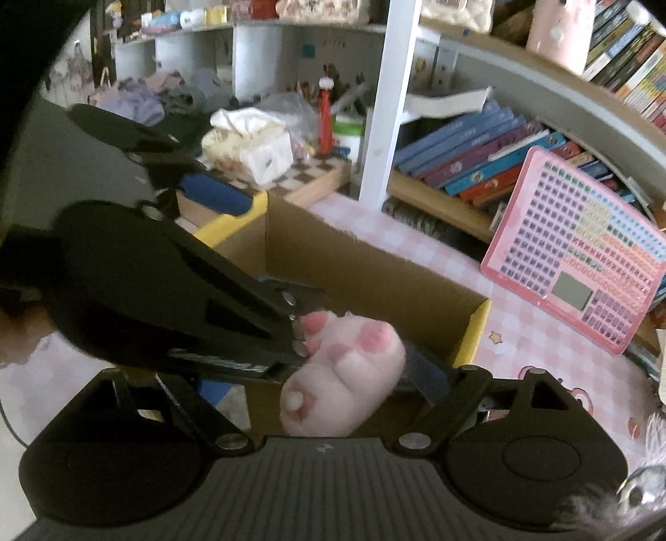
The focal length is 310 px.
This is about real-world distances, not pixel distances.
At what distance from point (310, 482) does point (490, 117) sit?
1.728 ft

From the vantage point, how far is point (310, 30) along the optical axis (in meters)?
0.646

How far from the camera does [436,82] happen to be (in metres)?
0.547

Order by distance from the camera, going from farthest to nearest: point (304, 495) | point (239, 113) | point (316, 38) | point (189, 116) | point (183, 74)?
1. point (183, 74)
2. point (316, 38)
3. point (189, 116)
4. point (239, 113)
5. point (304, 495)

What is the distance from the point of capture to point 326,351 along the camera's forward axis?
112 millimetres

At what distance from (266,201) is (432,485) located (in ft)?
0.971

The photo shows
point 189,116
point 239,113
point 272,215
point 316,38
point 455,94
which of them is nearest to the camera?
point 272,215

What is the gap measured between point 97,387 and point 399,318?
0.850ft

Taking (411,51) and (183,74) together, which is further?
(183,74)

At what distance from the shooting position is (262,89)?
688mm

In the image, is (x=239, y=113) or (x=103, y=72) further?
(x=103, y=72)

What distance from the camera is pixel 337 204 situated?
1.705 feet

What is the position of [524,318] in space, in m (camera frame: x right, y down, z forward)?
(0.287, 0.059, 0.373)

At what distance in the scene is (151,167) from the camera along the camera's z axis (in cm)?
12.1

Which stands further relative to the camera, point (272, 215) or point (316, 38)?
point (316, 38)

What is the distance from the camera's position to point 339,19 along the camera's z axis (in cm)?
35.2

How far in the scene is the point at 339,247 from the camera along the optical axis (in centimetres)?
28.4

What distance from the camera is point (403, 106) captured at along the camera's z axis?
420mm

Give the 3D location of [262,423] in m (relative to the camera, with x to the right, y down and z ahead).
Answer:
(-0.052, 0.124, 0.240)

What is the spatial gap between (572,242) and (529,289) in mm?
102

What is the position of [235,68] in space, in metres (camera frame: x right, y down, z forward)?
(-0.204, -0.485, 0.584)

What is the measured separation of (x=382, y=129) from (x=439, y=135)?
114 millimetres

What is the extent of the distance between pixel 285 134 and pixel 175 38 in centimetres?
73.0
